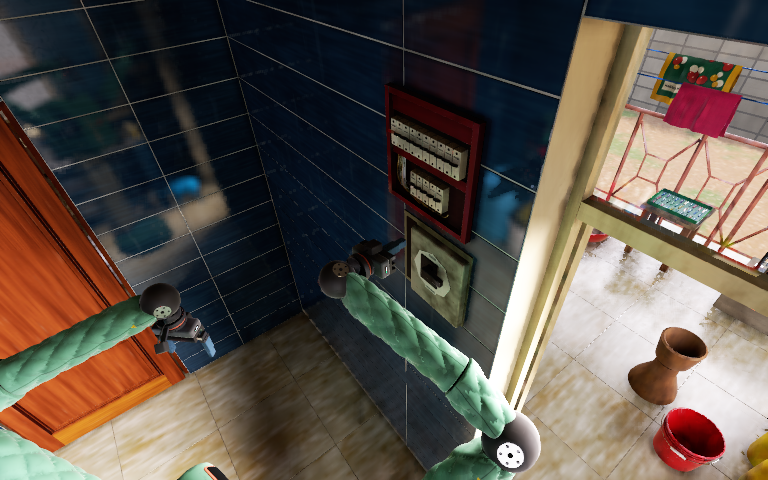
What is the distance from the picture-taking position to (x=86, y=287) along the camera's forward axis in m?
2.169

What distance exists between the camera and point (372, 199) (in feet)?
4.705

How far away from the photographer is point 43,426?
2.433 meters

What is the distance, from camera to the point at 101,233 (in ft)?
6.822

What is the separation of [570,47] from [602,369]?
2862 mm

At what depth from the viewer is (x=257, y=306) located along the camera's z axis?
119.31 inches

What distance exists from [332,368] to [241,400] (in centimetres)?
67.3

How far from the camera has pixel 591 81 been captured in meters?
0.721

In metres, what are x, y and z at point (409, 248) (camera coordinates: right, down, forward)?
(0.088, 0.029, 1.347)

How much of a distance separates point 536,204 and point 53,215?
2197mm

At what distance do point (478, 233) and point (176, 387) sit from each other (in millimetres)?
2808

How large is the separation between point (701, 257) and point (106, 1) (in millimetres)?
2235

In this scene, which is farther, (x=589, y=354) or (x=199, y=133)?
(x=589, y=354)

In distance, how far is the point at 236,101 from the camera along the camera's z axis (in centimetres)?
215.6

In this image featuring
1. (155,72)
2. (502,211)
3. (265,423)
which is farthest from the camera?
(265,423)

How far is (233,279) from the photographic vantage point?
108.65 inches

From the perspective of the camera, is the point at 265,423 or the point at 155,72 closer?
the point at 155,72

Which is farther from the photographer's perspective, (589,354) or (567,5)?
(589,354)

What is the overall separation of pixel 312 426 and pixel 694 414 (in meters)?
2.376

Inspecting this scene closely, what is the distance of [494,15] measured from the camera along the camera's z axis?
723mm

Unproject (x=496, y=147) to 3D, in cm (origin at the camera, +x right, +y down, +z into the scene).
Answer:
(24.6, -20.2, 85.2)

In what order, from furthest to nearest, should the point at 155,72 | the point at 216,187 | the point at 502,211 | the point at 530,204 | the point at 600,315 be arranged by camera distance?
the point at 600,315 → the point at 216,187 → the point at 155,72 → the point at 502,211 → the point at 530,204

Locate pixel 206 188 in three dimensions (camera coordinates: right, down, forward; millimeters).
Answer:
(-1048, -304, 2304)
